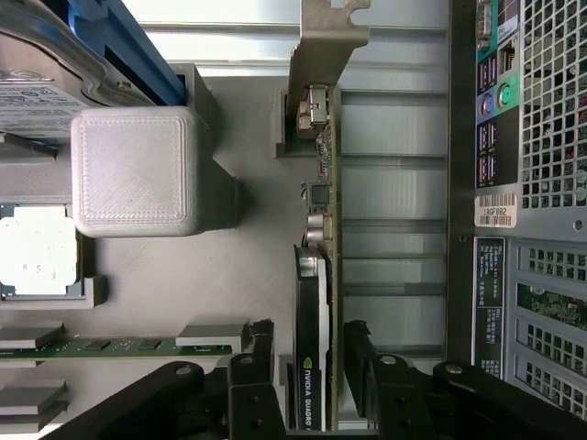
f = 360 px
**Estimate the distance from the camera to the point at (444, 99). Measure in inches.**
I'd say 9 inches.

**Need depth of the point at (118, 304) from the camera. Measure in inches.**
Estimated at 9 inches.

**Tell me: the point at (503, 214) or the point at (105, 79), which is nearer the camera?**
The point at (105, 79) is in front.

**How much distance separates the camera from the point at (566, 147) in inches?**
That's 6 inches.

